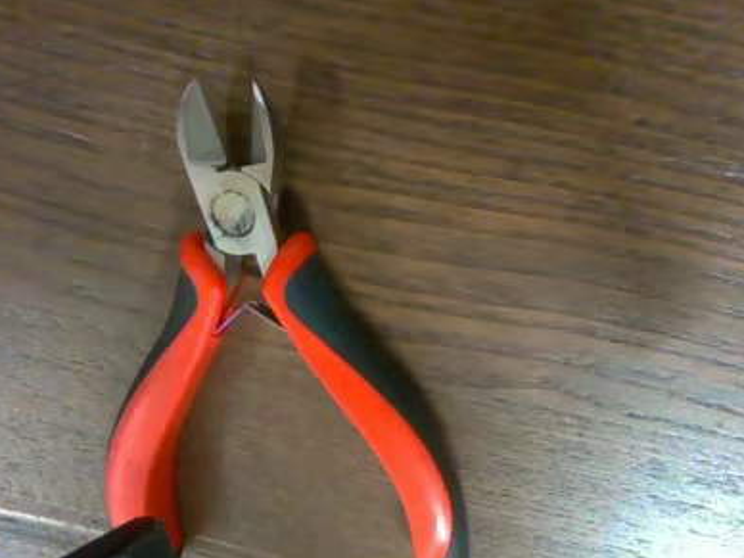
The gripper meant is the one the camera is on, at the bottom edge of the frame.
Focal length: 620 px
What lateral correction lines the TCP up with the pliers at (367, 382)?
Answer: 1.9 centimetres left
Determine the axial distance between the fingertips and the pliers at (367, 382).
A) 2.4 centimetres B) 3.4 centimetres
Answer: B
